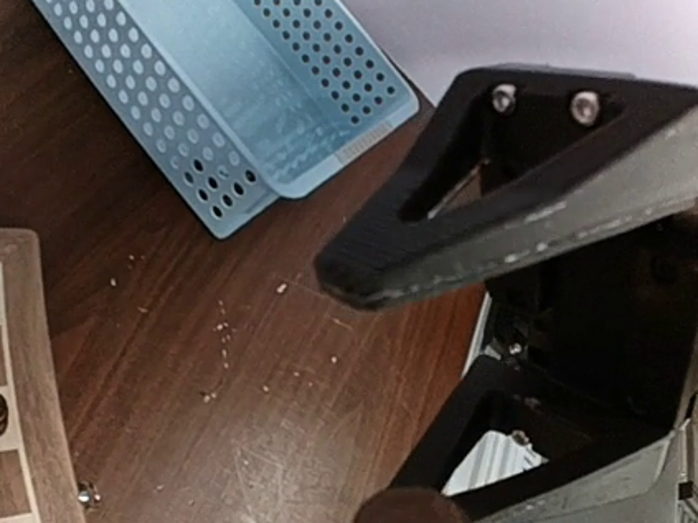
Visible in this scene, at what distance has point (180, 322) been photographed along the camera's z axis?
33.6 centimetres

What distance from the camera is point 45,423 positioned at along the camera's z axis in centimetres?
23.7

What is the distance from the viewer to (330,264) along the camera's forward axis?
85 mm

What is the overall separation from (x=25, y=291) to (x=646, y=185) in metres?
0.28

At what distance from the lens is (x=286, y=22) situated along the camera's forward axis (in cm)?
48.0

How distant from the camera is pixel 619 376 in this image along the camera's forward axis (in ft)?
0.45

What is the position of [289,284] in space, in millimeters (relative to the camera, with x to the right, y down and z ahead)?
(-43, 17, 404)

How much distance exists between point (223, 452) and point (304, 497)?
6.3 centimetres

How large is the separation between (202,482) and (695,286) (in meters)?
0.28

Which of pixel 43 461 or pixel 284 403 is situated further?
pixel 284 403

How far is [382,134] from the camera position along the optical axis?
1.344 feet

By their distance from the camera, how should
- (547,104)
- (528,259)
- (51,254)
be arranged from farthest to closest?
(51,254), (547,104), (528,259)

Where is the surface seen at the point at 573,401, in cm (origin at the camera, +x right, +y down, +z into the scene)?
(6.4, 4.0, 14.6)

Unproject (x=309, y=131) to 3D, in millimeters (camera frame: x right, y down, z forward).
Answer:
(-36, -114, 480)

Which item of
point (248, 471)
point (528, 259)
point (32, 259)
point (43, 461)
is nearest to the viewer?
point (528, 259)

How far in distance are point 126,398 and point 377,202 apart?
9.90 inches

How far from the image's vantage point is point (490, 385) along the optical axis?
6.21 inches

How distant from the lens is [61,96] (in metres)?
0.34

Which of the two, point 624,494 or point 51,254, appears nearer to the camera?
point 624,494

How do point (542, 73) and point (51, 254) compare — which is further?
point (51, 254)

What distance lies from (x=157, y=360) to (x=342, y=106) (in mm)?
289

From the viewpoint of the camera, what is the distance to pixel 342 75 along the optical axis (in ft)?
1.58

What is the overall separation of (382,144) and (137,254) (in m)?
0.30
